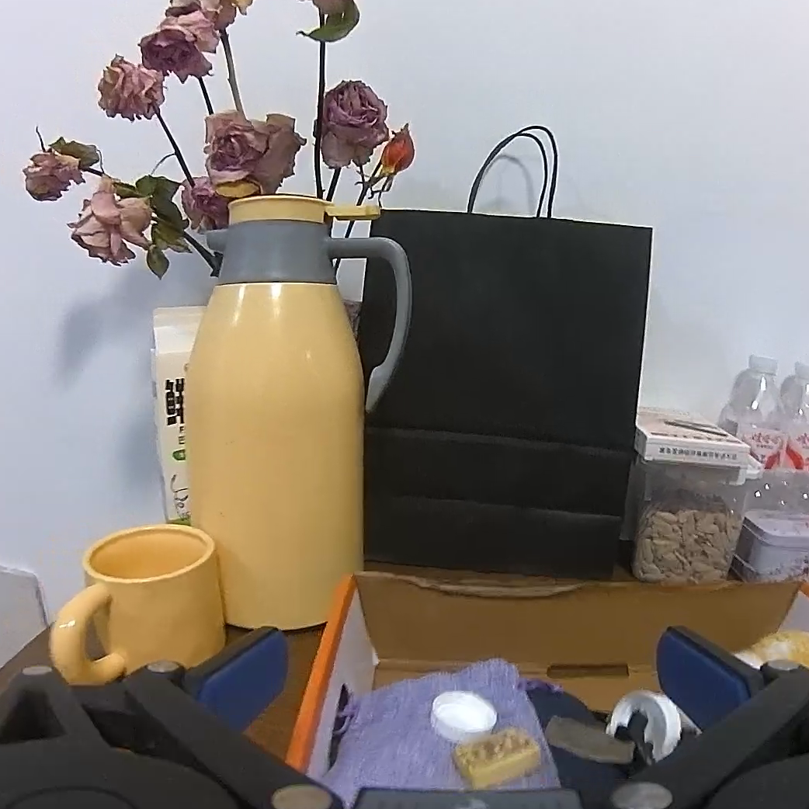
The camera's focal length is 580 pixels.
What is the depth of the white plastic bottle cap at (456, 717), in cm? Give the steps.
Actual size ≈ 3.1 cm
Endpoints: (429, 717), (498, 717)
Size in the image = 498 − 429 = 69 px
Distance from the camera = focal length × actual size / size in the image = 580 × 3.1 / 69 = 26.1 cm
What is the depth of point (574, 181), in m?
0.553
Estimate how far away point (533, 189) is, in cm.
55.4
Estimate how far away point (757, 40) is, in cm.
48.0
